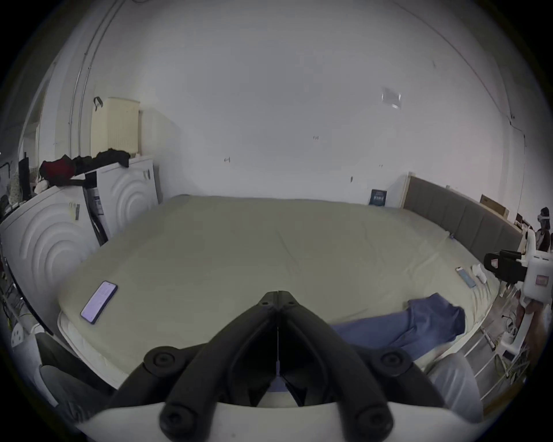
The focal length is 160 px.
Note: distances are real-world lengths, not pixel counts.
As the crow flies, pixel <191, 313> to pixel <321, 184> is 1169 mm.
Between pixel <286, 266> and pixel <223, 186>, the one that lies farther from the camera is pixel <223, 186>.
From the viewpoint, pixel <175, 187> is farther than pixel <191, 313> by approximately 889 mm.
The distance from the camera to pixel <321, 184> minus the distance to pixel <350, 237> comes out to 525 mm.
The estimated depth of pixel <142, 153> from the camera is 1060 mm.
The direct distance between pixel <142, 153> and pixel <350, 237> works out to 1717 mm.
